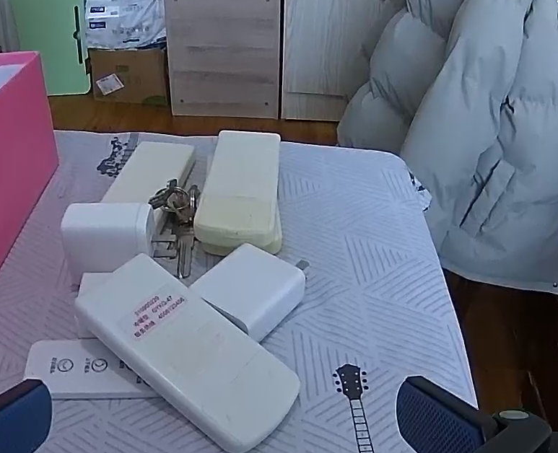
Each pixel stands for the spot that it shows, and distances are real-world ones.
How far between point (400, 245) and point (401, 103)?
0.660 metres

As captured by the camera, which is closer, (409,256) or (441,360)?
(441,360)

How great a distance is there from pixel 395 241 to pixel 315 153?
0.447 ft

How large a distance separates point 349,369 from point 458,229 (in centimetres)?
67.3

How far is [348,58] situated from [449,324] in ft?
6.050

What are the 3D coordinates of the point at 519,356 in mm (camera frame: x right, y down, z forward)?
(517, 267, 1043)

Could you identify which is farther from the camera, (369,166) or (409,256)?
(369,166)

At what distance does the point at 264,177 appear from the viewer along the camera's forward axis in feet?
1.285

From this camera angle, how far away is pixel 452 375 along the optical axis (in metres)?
0.296

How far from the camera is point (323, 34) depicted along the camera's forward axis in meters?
1.969

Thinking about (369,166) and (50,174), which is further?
(369,166)

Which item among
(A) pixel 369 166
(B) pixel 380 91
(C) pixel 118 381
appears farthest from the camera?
(B) pixel 380 91

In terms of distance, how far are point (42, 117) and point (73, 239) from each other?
157mm

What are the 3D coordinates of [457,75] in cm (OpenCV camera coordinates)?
(26.2, -22.1, 73.6)

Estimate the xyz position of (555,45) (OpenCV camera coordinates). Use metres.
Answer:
(0.424, -0.277, 0.710)

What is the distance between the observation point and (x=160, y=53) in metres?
2.135

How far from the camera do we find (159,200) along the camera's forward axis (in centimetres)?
38.2

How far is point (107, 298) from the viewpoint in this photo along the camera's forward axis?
0.276m

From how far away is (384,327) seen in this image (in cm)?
32.3

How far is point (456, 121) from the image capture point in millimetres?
755

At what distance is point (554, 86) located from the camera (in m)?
0.737

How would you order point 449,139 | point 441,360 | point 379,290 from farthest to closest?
point 449,139 > point 379,290 > point 441,360

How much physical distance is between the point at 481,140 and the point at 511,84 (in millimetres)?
100
